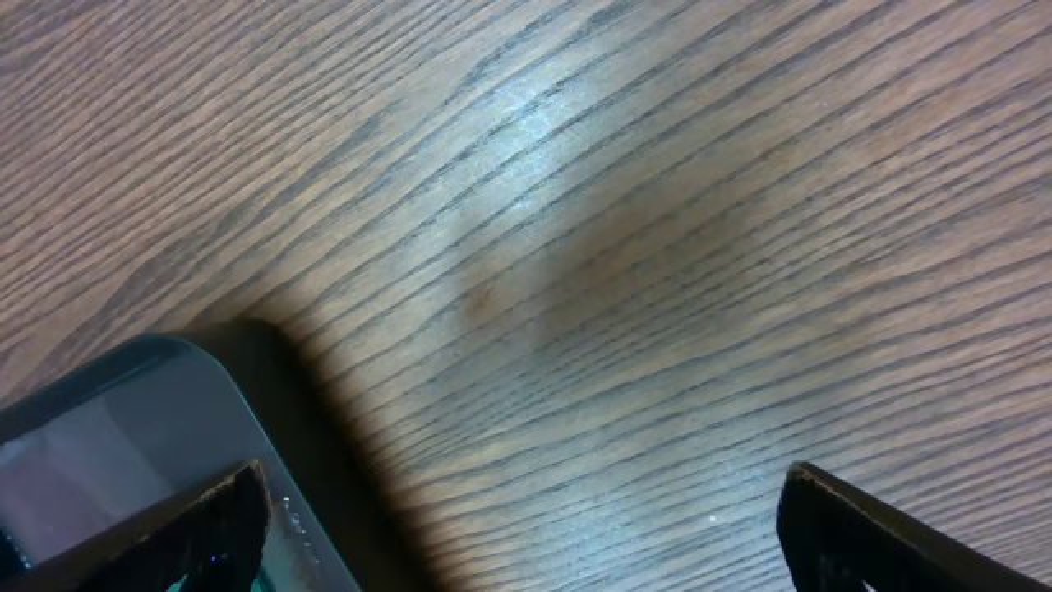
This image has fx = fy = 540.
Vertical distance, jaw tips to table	9.6 cm
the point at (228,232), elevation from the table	0.0 cm
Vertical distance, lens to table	18.0 cm
